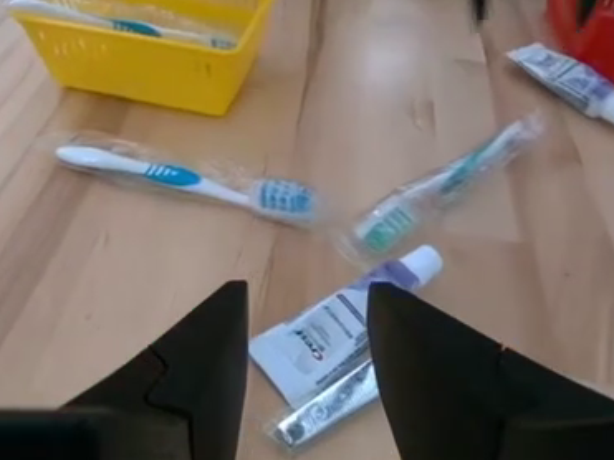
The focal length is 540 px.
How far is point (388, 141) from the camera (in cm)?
34.6
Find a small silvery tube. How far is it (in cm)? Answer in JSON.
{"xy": [351, 392], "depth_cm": 22.1}
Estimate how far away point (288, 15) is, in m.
0.455
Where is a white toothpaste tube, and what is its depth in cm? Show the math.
Position in the image: (565, 76)
Endpoints: (564, 100), (588, 66)
Apparent span = √((588 - 564)² + (100 - 66)²) = 42 px
Actual span ≈ 3.0 cm
Depth = focal length · actual span / apparent span = 540 · 3.0 / 42 = 38.6 cm
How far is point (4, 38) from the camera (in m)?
0.415
